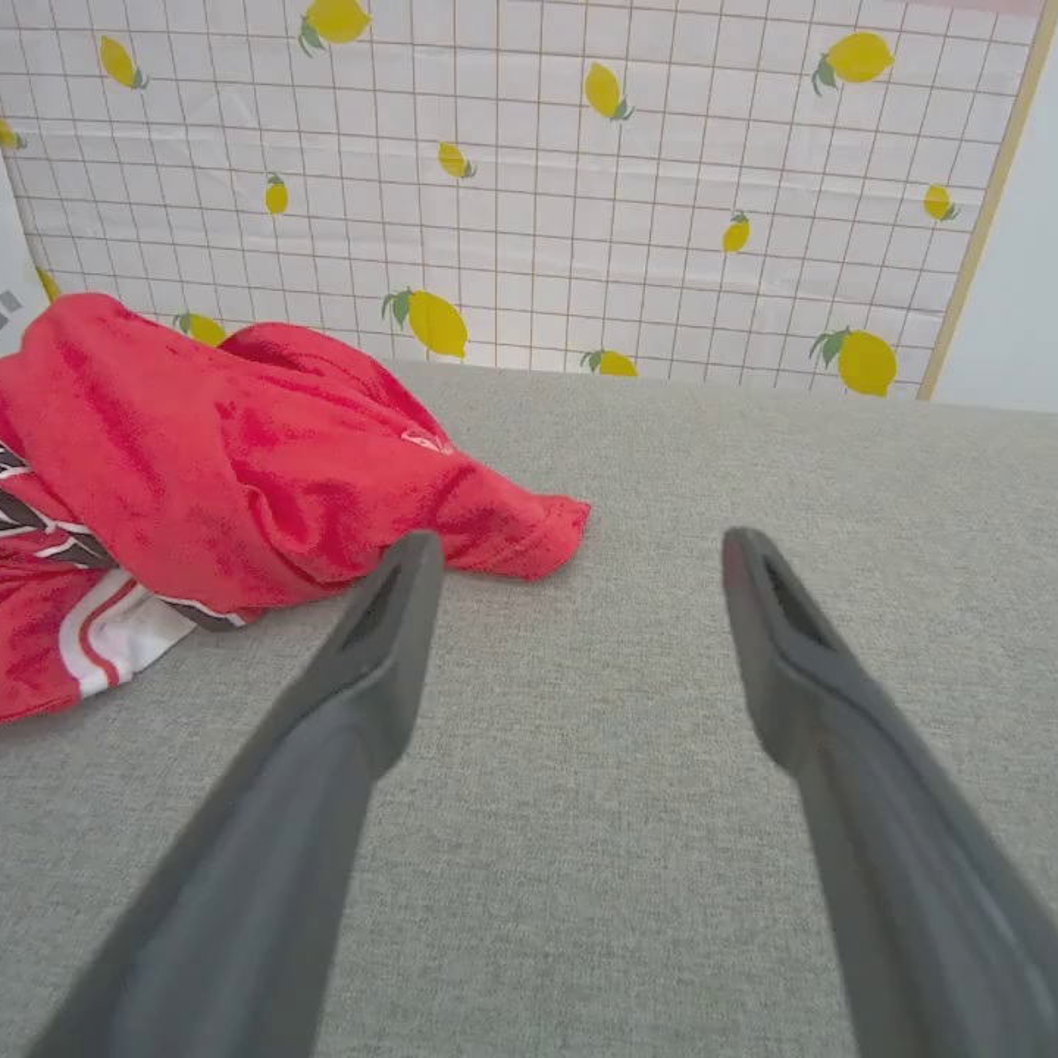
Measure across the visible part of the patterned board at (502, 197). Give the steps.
Physical size ≈ 124.2 cm
Endpoints: (19, 197), (982, 197)
Apparent size = 982 - 19 = 963 px
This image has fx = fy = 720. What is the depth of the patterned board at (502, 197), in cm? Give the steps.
Depth = focal length · physical size / apparent size = 720 · 124.2 / 963 = 92.9 cm
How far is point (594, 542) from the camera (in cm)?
30.6
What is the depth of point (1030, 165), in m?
0.981
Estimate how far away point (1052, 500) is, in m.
0.360
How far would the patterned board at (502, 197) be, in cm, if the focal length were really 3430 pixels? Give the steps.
Depth = focal length · physical size / apparent size = 3430 · 124.2 / 963 = 442.4 cm
